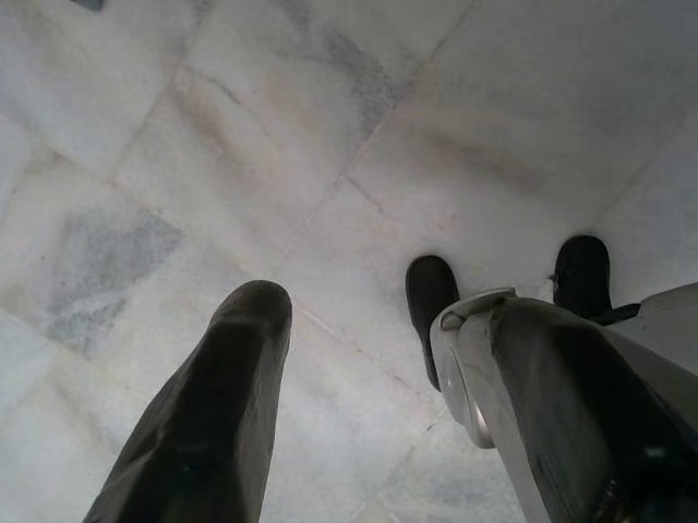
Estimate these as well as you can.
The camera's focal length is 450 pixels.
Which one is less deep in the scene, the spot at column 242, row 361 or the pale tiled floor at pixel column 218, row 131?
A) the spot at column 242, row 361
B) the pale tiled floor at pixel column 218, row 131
A
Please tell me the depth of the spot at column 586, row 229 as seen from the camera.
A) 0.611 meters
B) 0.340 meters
A
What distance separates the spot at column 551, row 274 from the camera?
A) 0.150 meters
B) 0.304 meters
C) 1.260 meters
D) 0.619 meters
D
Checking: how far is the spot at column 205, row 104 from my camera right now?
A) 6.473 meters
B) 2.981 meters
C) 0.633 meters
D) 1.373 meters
C
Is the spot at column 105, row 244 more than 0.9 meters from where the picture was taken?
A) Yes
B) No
B
